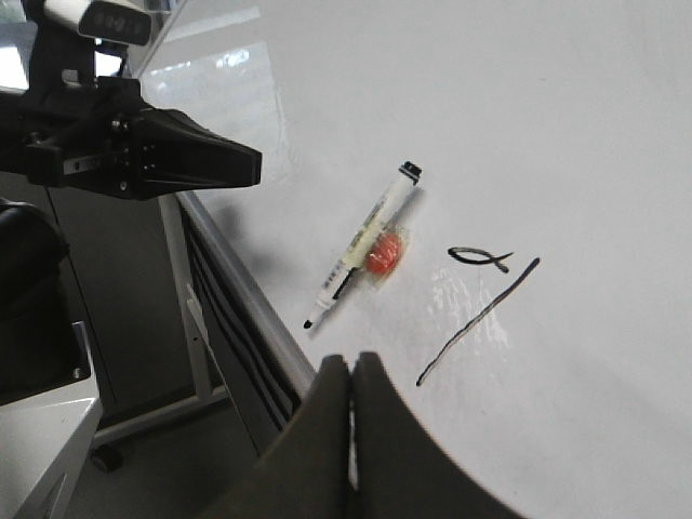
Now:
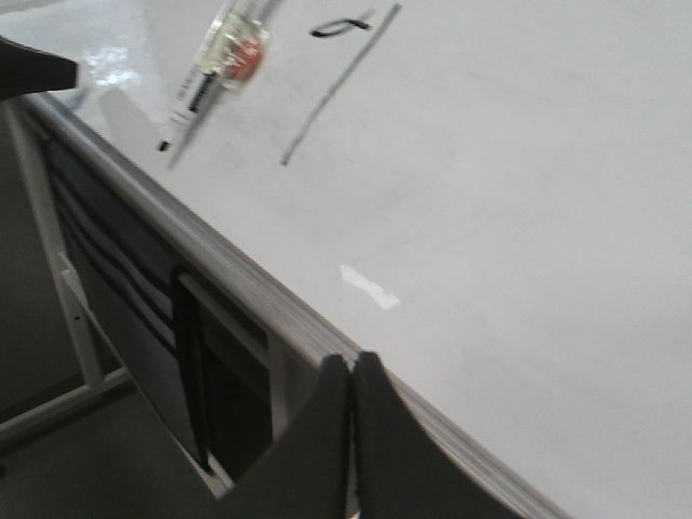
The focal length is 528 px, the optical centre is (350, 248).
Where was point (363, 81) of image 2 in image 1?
[499, 329]
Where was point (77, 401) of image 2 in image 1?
[187, 408]
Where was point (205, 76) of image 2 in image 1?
[348, 271]
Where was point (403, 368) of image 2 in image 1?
out of view
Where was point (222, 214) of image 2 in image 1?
hidden
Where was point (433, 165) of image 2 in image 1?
[565, 456]
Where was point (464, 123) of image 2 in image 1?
[599, 424]
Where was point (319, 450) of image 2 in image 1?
on the gripper
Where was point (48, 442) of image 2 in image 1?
[160, 440]
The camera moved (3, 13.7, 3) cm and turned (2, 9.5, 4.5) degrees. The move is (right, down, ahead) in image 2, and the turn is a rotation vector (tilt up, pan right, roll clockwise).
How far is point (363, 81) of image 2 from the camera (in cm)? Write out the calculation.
Same point in image 1: (499, 329)
Lens distortion: small
Corrected for the turn = (499, 329) rotated by (-2, -9.5, -4.5) degrees = (415, 337)
Parallax in y = 337 - 81 = 256 px
Pixels from centre = 337 - 248 = 89 px
Depth = (focal length * move down - pixels from centre * move ahead) / parallax = (528 * 13.7 - 89 * 3) / 256 = (7233.6 - 267) / 256 = 6966.6 / 256 = 27.2 cm
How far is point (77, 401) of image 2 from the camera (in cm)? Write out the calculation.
Same point in image 1: (187, 408)
Lens distortion: small
Corrected for the turn = (187, 408) rotated by (-2, -9.5, -4.5) degrees = (98, 457)
Parallax in y = 457 - 401 = 56 px
Pixels from centre = 457 - 248 = 209 px
Depth = (focal length * move down - pixels from centre * move ahead) / parallax = (528 * 13.7 - 209 * 3) / 56 = (7233.6 - 627) / 56 = 6606.6 / 56 = 118.0 cm
